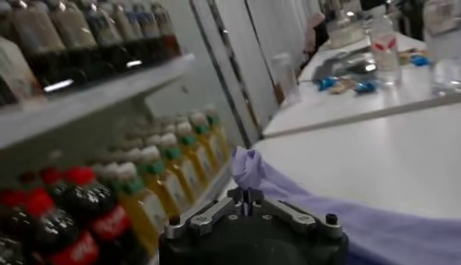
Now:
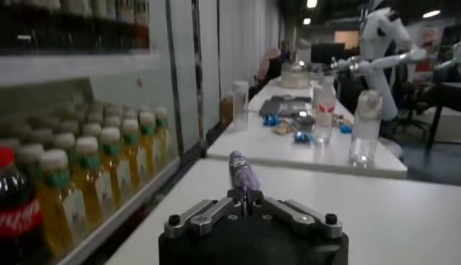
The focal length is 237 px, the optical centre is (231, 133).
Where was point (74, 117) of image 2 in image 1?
[139, 135]
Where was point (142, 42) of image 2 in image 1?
[173, 49]
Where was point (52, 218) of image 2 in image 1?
[139, 221]
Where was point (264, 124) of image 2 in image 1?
[319, 89]
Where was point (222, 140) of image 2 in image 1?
[277, 119]
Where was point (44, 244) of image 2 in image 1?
[138, 243]
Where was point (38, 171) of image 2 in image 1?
[119, 184]
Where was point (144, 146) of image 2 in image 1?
[202, 144]
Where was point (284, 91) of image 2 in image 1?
[336, 51]
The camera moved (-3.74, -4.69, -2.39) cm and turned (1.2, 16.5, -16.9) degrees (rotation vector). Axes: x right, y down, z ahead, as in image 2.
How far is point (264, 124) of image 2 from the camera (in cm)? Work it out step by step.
Match in image 1: (319, 89)
Lens distortion: small
Corrected for the turn = (319, 89) rotated by (-1.2, -16.5, 16.9) degrees = (255, 113)
Shift in y = 113 - 124 = -11 px
Pixels from centre = 113 - 133 = -20 px
Depth = (focal length * move down - pixels from centre * move ahead) / shift = (237 * (-4.69) - (-20) * (-2.39)) / (-11) = (-1111.53 - 47.8) / (-11) = -1159.33 / (-11) = 105.4 cm
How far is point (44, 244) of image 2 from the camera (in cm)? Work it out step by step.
Match in image 1: (138, 243)
Lens distortion: small
Corrected for the turn = (138, 243) rotated by (-1.2, -16.5, 16.9) degrees = (8, 222)
Shift in x = 8 - 44 = -36 px
Pixels from centre = 8 - 231 = -223 px
Depth = (focal length * move right - pixels from centre * move ahead) / shift = (237 * (-3.74) - (-223) * (-2.39)) / (-36) = (-886.38 - 532.97) / (-36) = -1419.35 / (-36) = 39.4 cm
